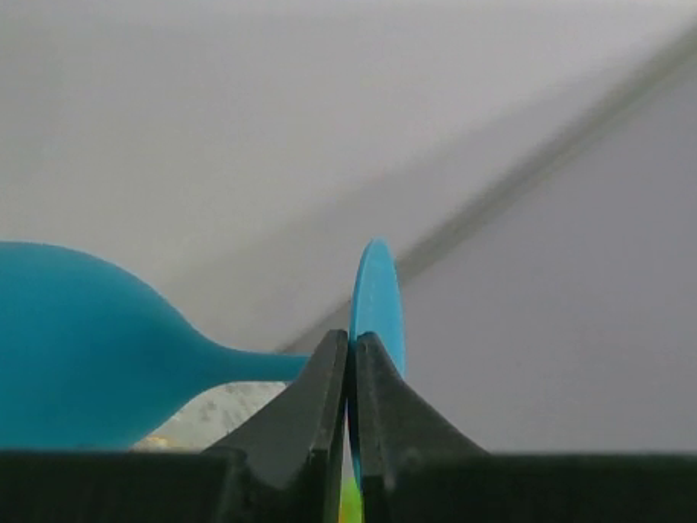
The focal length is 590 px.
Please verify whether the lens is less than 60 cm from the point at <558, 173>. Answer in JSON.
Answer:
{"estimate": false}
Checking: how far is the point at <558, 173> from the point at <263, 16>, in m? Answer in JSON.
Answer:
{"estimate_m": 0.597}
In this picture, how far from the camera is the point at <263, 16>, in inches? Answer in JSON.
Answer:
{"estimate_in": 20.8}
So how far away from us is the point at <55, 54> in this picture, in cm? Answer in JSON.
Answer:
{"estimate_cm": 47.3}
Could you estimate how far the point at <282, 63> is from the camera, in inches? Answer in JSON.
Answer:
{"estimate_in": 23.0}
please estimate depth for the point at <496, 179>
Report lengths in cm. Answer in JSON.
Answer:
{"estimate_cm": 97.0}
